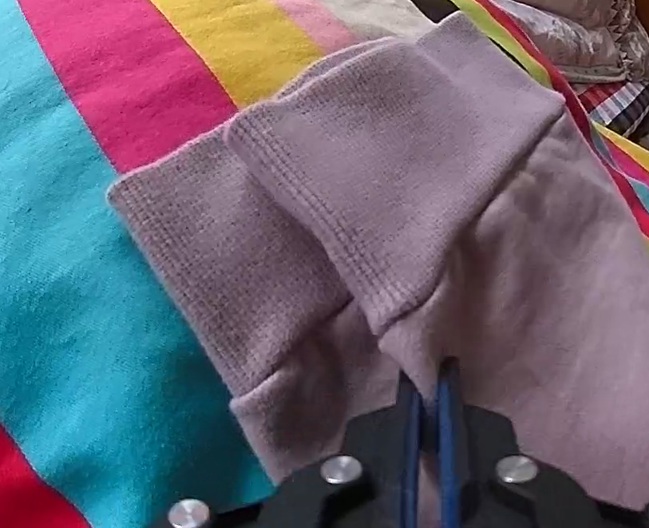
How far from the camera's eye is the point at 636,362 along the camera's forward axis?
14.5 centimetres

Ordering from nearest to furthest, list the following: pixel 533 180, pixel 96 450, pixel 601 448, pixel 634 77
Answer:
1. pixel 96 450
2. pixel 601 448
3. pixel 533 180
4. pixel 634 77

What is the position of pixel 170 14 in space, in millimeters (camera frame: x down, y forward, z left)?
(-86, 154, 59)

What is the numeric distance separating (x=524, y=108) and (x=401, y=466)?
0.465 ft

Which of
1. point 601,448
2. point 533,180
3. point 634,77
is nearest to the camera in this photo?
point 601,448

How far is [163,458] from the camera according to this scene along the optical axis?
0.105m

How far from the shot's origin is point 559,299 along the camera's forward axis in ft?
0.477

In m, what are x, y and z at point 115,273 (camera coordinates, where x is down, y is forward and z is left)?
(0.002, 0.113, 0.052)

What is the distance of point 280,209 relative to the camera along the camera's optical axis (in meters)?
0.124

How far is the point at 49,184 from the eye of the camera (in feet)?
0.382

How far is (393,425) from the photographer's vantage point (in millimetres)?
100

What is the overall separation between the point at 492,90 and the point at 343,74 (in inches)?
2.56

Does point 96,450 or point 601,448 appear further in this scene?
point 601,448

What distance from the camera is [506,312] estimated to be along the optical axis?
0.135 meters

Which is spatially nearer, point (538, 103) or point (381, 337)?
point (381, 337)

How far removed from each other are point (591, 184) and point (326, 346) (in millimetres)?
124

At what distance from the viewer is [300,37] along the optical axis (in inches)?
6.81

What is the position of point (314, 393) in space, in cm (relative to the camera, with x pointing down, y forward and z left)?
(3.1, 11.6, 0.3)

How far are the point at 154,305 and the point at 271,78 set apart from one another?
0.085 m

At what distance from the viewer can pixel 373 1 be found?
0.210 metres

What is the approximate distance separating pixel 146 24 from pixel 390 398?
0.143 m

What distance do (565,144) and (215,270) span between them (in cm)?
13.9

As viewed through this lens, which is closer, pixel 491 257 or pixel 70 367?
pixel 70 367
